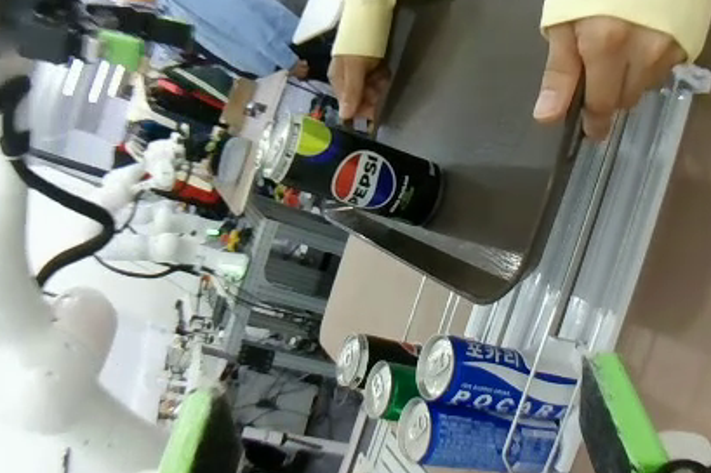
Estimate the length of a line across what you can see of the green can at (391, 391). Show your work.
Real span ~ 5.2 cm
Opposite edges: (386, 420), (396, 363)
Span in the image = sqrt((396 - 386)**2 + (420 - 363)**2) = 58 px
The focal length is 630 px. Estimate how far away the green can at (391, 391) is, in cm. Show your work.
Distance from the camera = focal length * real span / span in the image = 630 * 5.2 / 58 = 56.5 cm
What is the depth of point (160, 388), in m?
2.589
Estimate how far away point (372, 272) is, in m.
1.002
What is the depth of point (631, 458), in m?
0.102
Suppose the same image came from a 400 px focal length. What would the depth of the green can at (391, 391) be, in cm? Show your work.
Distance from the camera = focal length * real span / span in the image = 400 * 5.2 / 58 = 35.9 cm
